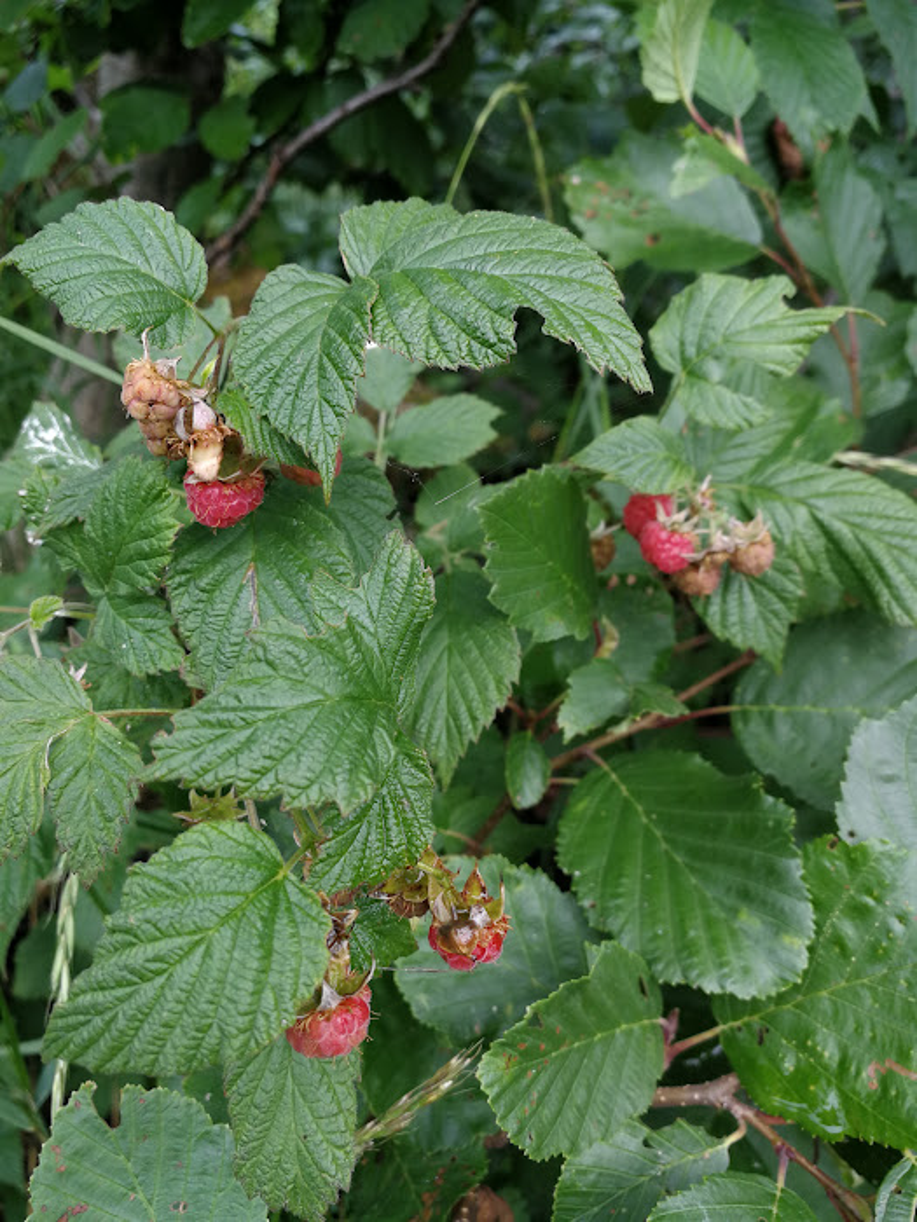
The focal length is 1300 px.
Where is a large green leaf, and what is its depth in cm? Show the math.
Position in the image: (484, 287)
Edges: (341, 248), (638, 336)
Size in pixels = sqrt((638 - 341)^2 + (336 - 248)^2) = 310 px
True size: about 6.0 cm
Distance = focal length * true size / size in pixels = 1300 * 6.0 / 310 = 25.2 cm
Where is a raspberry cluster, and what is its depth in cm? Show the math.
Position in the image: (696, 538)
Edges: (622, 515), (772, 562)
Size in pixels = sqrt((772 - 622)^2 + (562 - 515)^2) = 157 px
True size: about 4.1 cm
Distance = focal length * true size / size in pixels = 1300 * 4.1 / 157 = 33.9 cm
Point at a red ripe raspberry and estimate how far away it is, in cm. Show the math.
Position in the image: (332, 1027)
Edges: (292, 1048), (367, 1009)
Size in pixels = sqrt((367 - 292)^2 + (1048 - 1009)^2) = 85 px
True size: about 1.6 cm
Distance = focal length * true size / size in pixels = 1300 * 1.6 / 85 = 24.5 cm
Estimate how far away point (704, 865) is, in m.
0.336
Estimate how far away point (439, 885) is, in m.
0.258
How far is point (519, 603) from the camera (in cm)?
32.4
